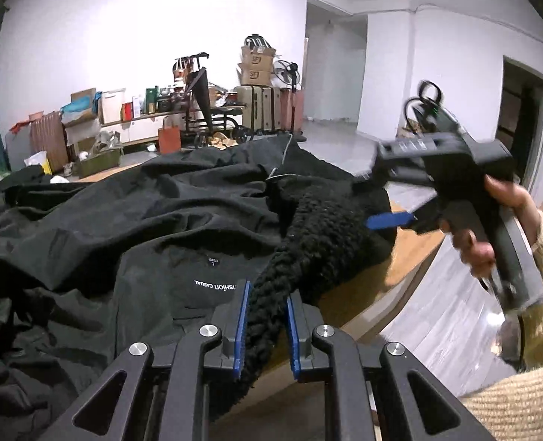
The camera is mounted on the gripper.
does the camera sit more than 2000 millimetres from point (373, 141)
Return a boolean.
True
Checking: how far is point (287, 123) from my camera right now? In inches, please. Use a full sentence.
The camera sees point (287, 123) at a depth of 113.0 inches.
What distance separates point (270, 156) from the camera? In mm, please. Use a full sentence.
The estimated depth of point (270, 156) from the camera is 532 millimetres.
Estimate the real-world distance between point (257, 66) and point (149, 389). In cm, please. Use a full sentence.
Measured point to point, point (257, 66) and point (149, 389) are 309.0 centimetres apart.
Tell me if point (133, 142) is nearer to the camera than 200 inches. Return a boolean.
True
